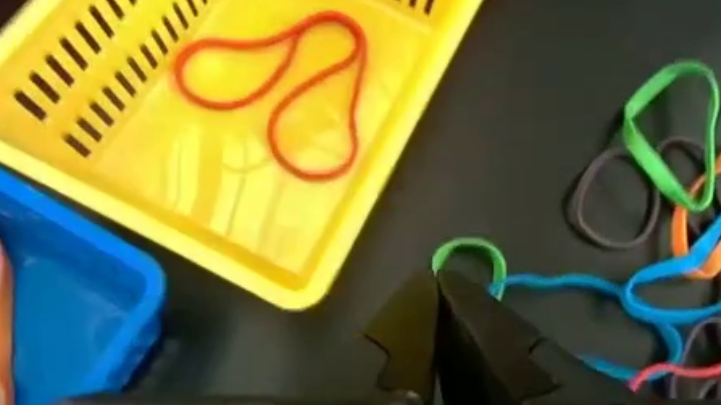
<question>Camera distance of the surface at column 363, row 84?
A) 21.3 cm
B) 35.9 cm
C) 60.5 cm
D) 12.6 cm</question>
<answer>A</answer>
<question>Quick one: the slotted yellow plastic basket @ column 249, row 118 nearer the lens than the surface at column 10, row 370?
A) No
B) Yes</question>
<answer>A</answer>
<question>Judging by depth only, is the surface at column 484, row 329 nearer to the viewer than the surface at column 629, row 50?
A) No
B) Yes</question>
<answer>B</answer>
